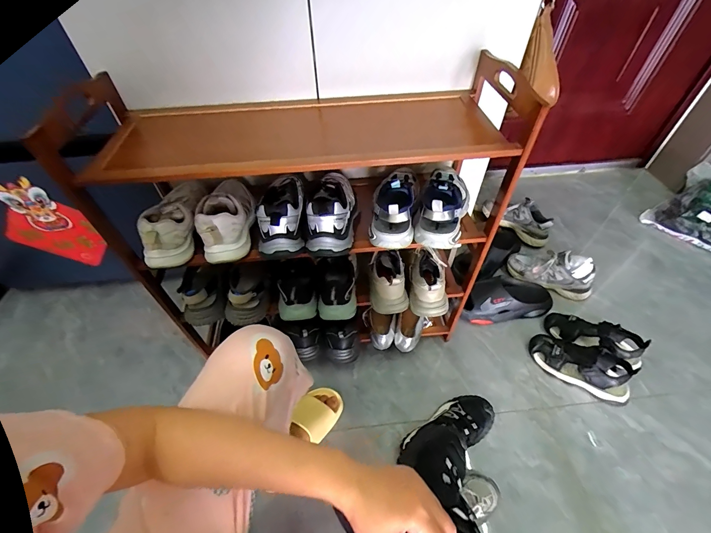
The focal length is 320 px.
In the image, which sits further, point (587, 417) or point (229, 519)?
point (587, 417)

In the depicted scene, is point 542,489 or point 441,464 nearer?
point 441,464

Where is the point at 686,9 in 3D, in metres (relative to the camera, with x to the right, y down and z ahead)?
(1.031, -0.802, 0.999)

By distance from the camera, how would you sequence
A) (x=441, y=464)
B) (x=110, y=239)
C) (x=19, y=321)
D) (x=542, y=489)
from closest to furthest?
(x=441, y=464) < (x=110, y=239) < (x=542, y=489) < (x=19, y=321)

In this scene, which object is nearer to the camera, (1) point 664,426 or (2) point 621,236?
(1) point 664,426

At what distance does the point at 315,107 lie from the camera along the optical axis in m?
0.609

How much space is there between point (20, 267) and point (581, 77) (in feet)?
6.392

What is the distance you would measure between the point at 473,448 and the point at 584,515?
0.232 m

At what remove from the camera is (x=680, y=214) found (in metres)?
1.116

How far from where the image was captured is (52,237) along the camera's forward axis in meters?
0.878

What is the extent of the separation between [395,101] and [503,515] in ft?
2.839

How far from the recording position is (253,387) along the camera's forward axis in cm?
39.7

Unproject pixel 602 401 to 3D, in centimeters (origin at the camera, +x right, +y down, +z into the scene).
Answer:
(61.4, 33.5, 79.6)

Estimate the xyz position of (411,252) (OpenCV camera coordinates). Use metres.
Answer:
(0.129, -0.033, 0.739)

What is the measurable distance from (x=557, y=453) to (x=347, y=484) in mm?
663

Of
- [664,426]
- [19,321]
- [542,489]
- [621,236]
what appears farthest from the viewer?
[621,236]

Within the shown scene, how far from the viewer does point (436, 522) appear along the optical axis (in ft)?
0.980

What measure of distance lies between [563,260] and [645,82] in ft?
2.640

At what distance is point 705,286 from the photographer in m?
1.084

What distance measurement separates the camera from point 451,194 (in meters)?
0.599

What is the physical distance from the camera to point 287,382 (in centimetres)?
45.7

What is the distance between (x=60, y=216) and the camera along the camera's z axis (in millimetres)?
826

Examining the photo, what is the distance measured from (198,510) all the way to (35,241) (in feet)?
3.047
